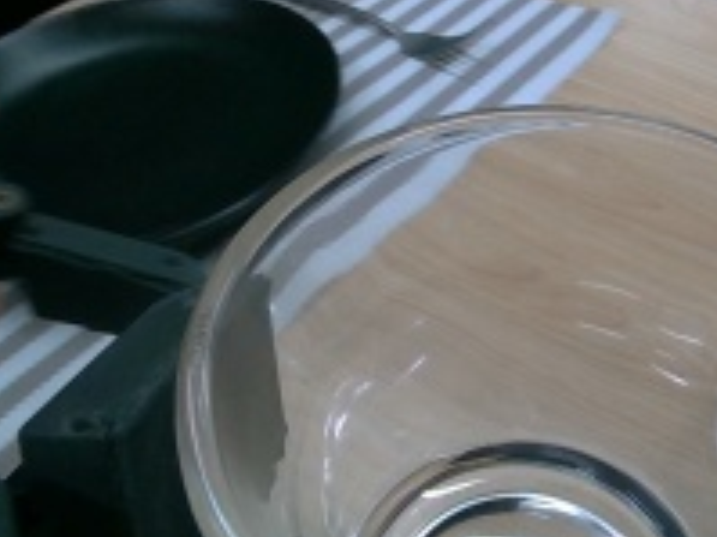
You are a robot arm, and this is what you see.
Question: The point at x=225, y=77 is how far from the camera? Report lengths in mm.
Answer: 428 mm

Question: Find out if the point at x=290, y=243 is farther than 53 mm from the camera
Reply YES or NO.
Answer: YES

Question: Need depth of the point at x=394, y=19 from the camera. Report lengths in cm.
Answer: 46.3 cm

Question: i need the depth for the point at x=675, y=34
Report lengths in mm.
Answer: 415 mm

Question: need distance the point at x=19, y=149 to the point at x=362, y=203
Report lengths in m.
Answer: 0.362 m

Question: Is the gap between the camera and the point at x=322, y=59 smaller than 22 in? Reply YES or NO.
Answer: YES

